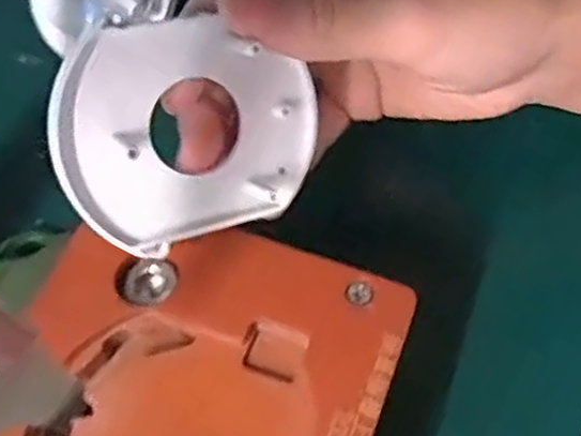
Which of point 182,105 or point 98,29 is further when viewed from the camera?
point 182,105

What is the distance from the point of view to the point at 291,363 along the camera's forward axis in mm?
212

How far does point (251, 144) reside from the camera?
0.699 feet

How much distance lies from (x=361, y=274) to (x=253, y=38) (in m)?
0.07

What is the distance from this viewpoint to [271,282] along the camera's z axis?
217 millimetres

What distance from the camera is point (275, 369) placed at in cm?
21.2

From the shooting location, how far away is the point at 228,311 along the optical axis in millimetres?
214

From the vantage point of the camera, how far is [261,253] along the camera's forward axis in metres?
0.22

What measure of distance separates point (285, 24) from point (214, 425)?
10.8 cm

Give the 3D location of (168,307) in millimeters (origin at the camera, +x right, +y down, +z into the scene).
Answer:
(-33, 25, 215)

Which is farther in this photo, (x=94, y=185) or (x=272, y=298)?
(x=272, y=298)

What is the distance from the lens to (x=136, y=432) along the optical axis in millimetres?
207

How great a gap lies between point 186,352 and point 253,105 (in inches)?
2.80

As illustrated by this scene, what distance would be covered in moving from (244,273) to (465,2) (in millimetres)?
97

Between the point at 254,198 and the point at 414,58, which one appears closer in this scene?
the point at 414,58

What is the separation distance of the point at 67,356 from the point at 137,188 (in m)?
0.05

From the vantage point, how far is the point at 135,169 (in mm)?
199

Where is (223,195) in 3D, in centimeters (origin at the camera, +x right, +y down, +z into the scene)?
(-1.8, -0.6, 21.2)

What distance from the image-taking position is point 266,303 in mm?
215

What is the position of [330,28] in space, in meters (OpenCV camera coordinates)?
(0.010, -0.049, 0.193)

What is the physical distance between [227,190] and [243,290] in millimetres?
29
